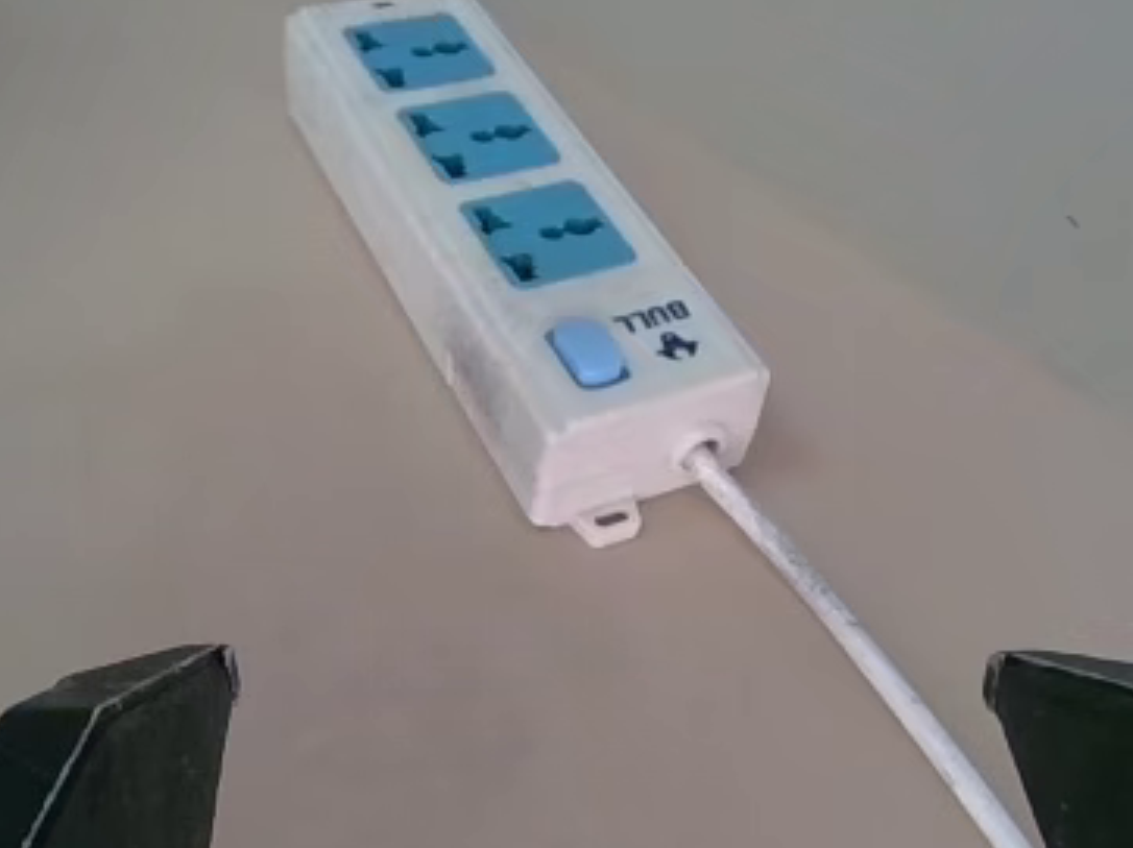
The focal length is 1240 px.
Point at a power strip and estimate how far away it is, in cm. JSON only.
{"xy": [589, 361], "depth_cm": 25.4}
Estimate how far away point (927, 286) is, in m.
0.338
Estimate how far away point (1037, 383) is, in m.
0.319
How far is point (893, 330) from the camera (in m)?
0.325
